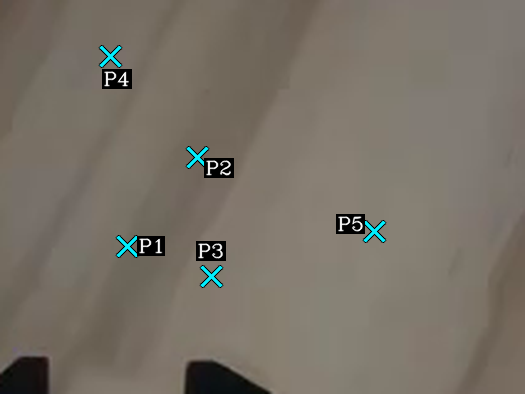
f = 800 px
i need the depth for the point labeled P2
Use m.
0.305
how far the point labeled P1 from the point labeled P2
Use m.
0.043
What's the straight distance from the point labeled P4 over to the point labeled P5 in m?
0.121
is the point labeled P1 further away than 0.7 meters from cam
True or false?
false
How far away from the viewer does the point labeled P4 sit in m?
0.299
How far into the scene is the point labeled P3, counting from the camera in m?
0.300
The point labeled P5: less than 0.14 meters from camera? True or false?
false
